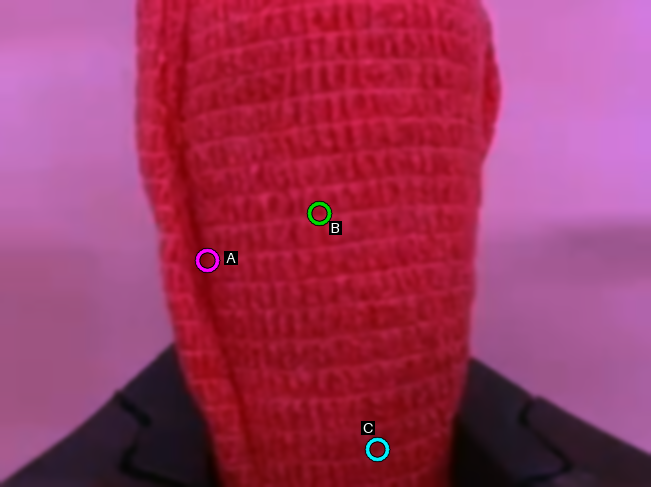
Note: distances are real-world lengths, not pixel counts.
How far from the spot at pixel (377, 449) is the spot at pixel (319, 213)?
0.9 in
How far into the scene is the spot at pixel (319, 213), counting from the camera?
2.6 in
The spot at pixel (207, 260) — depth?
2.7 in
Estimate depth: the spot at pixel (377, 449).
2.7 in
